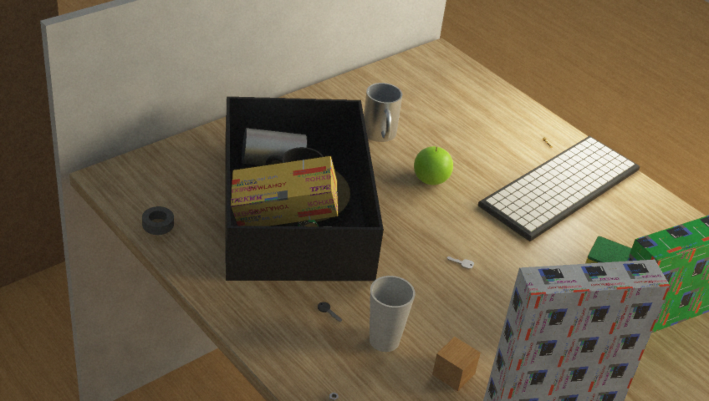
The key located at (326, 308) is at a depth of 5.9 ft.
The front-to-back separation from the block located at (456, 363) back to the mug located at (268, 145) is 1.1 ft.
From where the picture was taken, the cup located at (386, 316) is about 5.5 ft away.
Of the spot at (665, 312) and the spot at (486, 53), the one in front from the camera's view is the spot at (665, 312).
In camera coordinates, the spot at (524, 231) has a depth of 6.5 ft.
